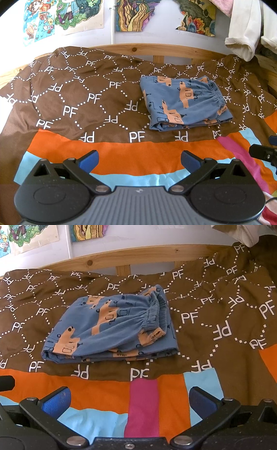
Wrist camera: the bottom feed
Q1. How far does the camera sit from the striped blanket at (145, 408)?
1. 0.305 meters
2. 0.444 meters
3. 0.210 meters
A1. 3. 0.210 meters

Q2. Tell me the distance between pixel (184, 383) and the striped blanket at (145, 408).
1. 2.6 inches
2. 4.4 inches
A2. 1. 2.6 inches

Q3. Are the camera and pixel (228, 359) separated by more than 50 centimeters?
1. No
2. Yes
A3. 1. No

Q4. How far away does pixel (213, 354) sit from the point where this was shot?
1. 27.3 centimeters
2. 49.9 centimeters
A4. 1. 27.3 centimeters

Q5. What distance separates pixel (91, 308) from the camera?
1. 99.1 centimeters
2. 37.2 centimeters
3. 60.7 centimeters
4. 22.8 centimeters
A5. 2. 37.2 centimeters

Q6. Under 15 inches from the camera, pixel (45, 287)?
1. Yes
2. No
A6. 2. No

